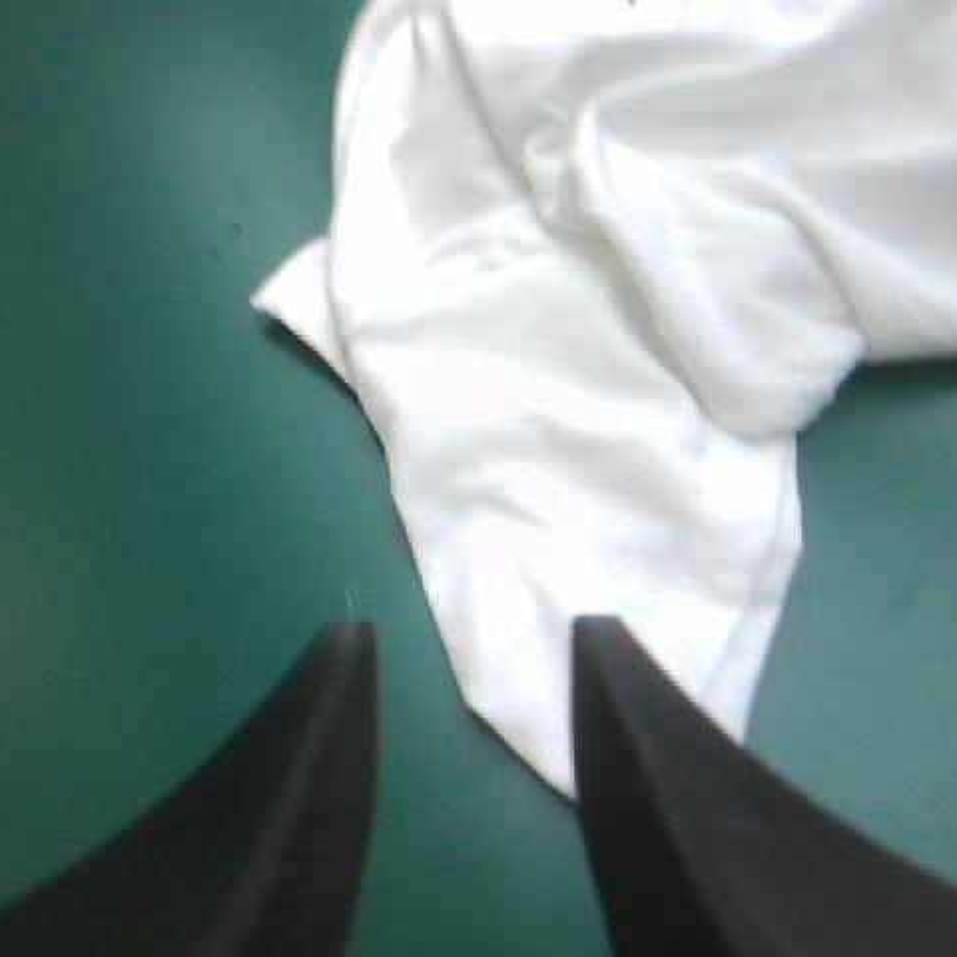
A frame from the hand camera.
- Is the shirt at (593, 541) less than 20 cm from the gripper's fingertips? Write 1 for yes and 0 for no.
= 1
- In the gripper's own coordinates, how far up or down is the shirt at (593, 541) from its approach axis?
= down by 4.8 cm
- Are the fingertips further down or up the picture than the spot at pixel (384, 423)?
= down
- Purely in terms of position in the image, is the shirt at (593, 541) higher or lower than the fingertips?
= higher
